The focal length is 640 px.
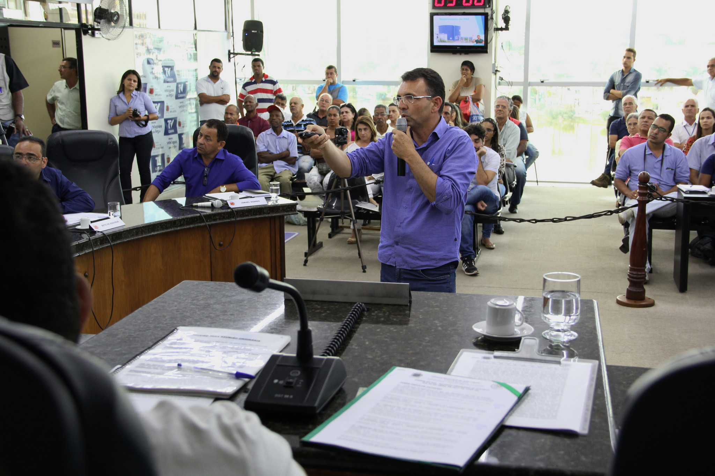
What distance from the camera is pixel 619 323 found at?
13.2 feet

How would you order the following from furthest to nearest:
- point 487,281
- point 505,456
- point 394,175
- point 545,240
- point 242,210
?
point 545,240, point 487,281, point 242,210, point 394,175, point 505,456

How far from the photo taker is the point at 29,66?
317 inches

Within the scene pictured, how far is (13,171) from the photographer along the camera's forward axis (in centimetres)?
56

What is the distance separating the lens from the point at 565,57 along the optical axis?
9.81 m

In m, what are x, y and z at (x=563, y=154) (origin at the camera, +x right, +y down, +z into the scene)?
(3.25, -1.32, 10.12)

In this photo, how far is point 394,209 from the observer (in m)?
2.63

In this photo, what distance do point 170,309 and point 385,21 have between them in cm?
944

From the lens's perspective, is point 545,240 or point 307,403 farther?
point 545,240

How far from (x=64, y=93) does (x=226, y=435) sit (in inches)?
281

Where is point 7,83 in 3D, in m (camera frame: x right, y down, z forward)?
(-3.44, -1.52, 6.29)

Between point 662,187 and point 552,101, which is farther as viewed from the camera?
point 552,101

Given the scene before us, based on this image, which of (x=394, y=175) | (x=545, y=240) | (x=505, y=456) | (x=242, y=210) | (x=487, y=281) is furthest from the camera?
(x=545, y=240)

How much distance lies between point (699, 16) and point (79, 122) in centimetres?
848

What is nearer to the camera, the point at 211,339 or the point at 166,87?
the point at 211,339

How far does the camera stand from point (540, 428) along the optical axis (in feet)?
3.82

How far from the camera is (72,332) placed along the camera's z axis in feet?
1.90

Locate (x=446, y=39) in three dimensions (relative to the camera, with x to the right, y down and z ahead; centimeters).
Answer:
(129, -288, 930)

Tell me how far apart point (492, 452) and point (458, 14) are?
890 cm

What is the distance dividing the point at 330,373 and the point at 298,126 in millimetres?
3243

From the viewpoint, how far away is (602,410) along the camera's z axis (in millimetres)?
1239

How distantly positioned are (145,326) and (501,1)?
9342 millimetres

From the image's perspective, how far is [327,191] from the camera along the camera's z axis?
16.5 feet
